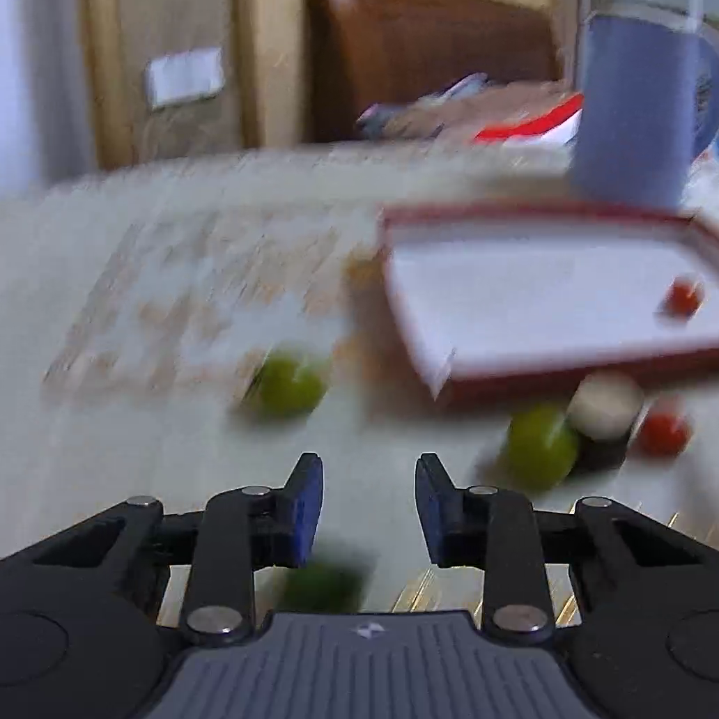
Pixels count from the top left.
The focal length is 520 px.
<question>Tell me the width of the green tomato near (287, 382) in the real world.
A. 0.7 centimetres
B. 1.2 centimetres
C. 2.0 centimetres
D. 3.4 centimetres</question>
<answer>D</answer>
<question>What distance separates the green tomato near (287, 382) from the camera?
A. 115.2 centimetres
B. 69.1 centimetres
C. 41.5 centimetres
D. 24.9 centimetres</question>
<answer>D</answer>
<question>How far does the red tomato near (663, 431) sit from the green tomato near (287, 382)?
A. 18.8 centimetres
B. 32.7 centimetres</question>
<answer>A</answer>
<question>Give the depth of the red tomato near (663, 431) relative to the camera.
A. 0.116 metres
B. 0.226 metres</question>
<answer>B</answer>
